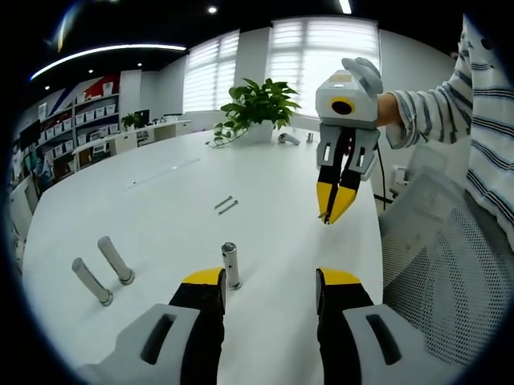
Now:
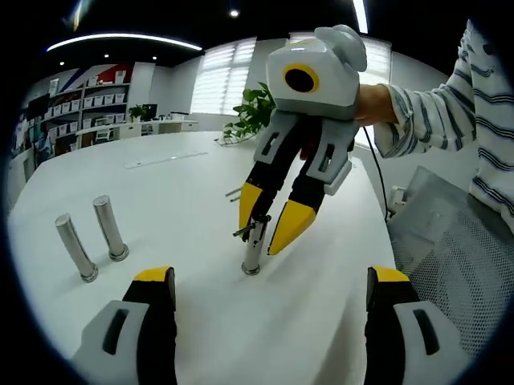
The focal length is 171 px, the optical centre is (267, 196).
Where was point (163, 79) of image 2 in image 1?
[151, 84]
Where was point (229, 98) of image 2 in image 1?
[220, 93]
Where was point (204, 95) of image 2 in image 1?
[194, 93]
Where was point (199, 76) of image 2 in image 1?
[187, 75]
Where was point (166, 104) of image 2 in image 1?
[158, 108]
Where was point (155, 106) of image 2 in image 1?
[147, 111]
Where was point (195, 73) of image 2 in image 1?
[182, 73]
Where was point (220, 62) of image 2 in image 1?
[206, 59]
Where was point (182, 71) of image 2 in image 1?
[169, 73]
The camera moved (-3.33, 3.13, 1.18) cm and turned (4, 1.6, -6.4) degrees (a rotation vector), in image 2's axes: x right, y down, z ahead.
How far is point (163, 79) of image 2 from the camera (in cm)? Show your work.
Match in image 1: (151, 84)
Lens distortion: too large to triangulate
Depth by eye: about 363.4 cm
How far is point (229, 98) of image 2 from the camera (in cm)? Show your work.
Match in image 1: (220, 93)
Lens distortion: too large to triangulate
Depth by eye: about 297.3 cm
